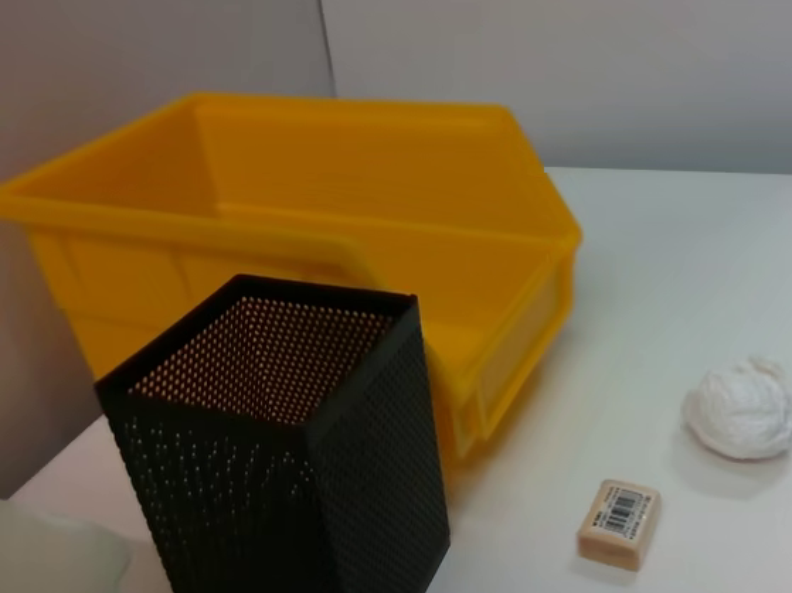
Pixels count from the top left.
The eraser at [618, 525] is roughly 23 millimeters across.
Looking at the pen holder at [272, 423] and the eraser at [618, 525], the one further back is the eraser.
Measured in 3D, the distance from the pen holder at [272, 423] to the eraser at [618, 525] is 145 millimeters.
